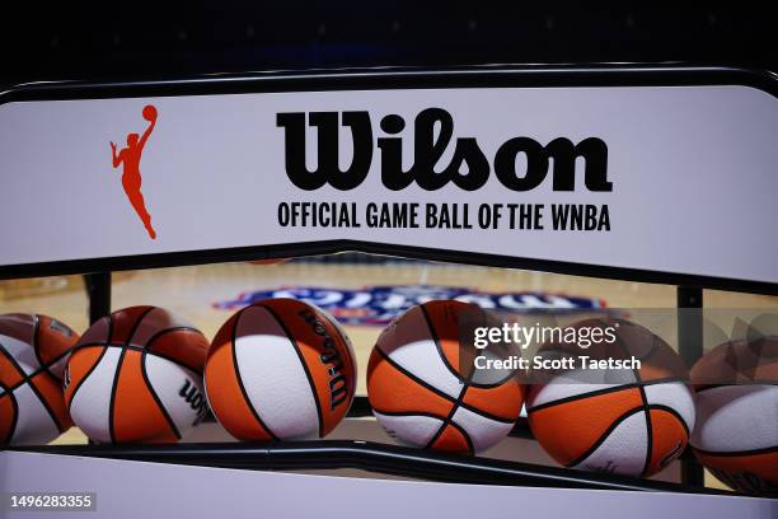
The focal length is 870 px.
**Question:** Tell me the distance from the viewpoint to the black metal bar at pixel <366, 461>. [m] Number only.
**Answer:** 1.25

